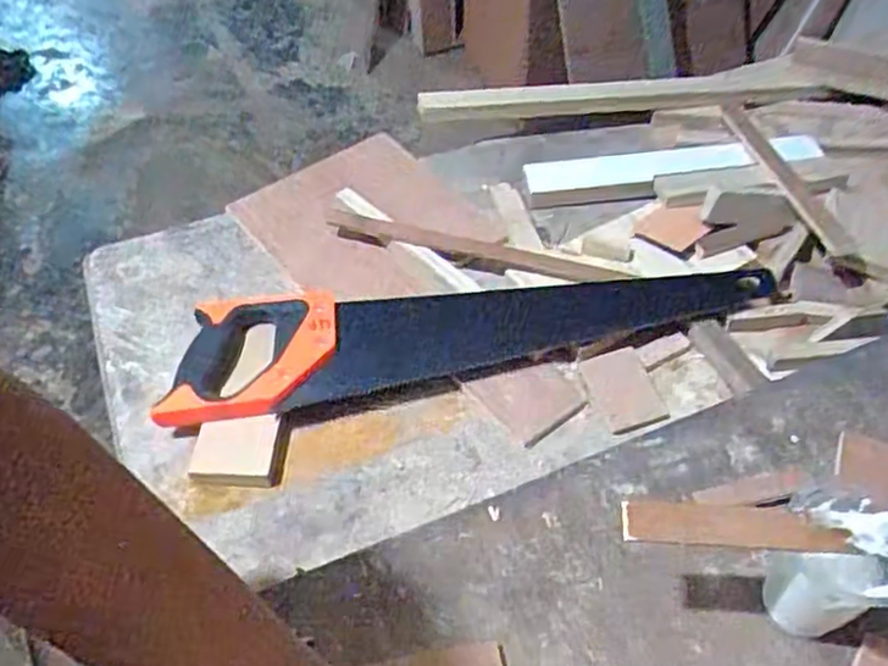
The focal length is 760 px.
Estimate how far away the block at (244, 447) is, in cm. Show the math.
Opposite edges: (192, 451), (286, 451)
Real span ≈ 7.5 cm
Apparent span = 286 - 192 = 94 px
Distance from the camera = focal length · real span / apparent span = 760 · 7.5 / 94 = 60.6 cm
